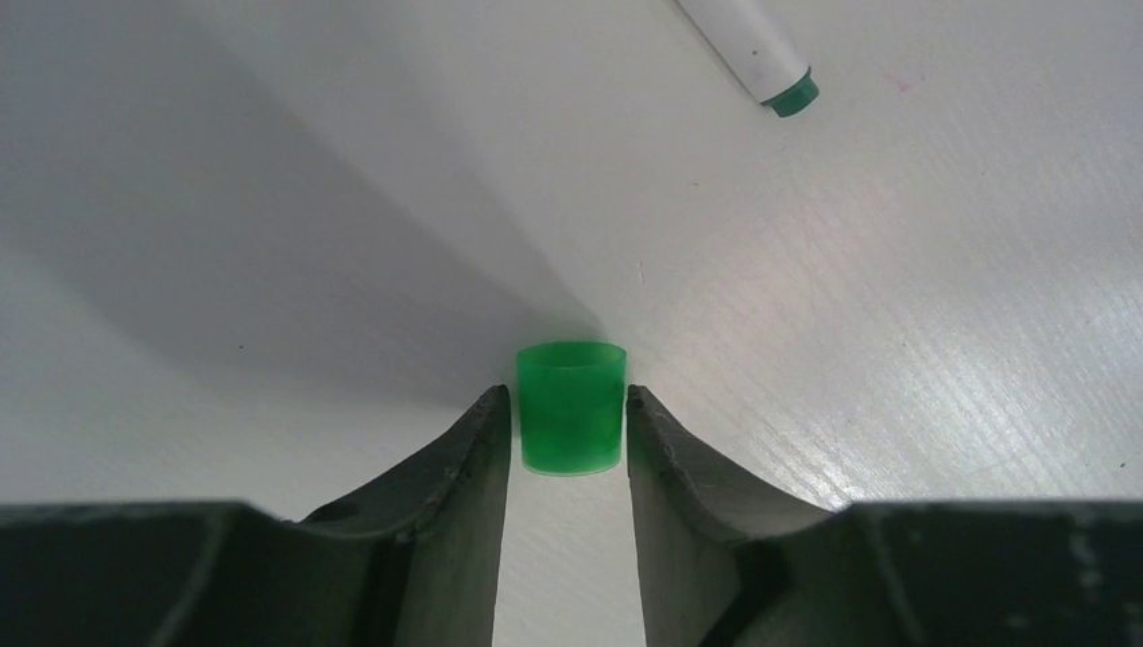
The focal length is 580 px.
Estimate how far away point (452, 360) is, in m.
0.146
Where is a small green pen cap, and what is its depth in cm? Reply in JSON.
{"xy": [572, 426], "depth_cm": 13.7}
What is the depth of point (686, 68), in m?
0.129
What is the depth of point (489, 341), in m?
0.146
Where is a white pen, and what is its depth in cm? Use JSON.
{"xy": [762, 55], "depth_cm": 12.3}
